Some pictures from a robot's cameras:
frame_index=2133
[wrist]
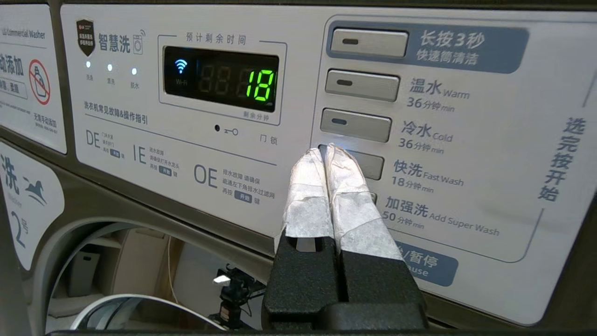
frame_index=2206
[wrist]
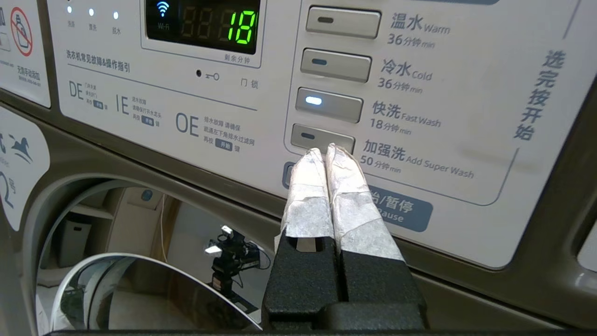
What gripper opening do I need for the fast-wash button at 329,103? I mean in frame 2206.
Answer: 11 mm
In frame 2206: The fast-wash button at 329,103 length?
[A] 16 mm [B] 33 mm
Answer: [B] 33 mm
